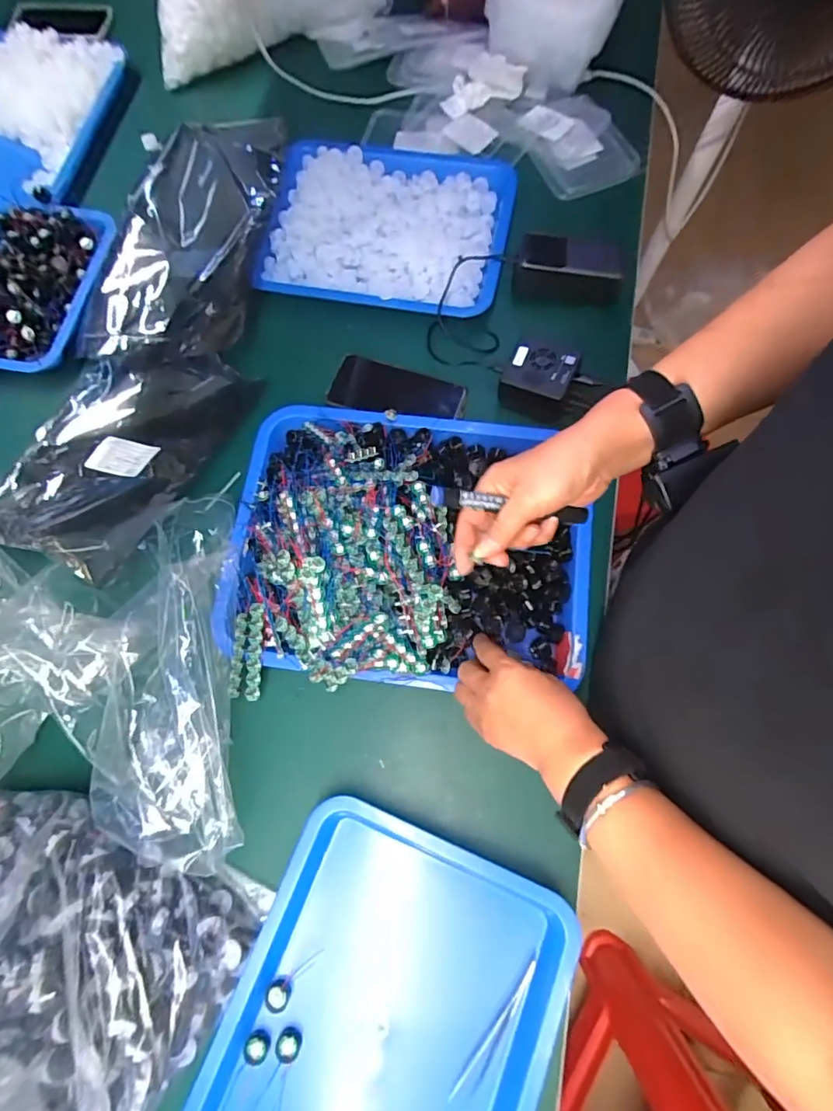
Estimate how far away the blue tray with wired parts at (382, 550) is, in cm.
52.5
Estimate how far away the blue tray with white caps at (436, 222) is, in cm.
66.2
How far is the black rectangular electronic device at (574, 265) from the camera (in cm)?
63.1
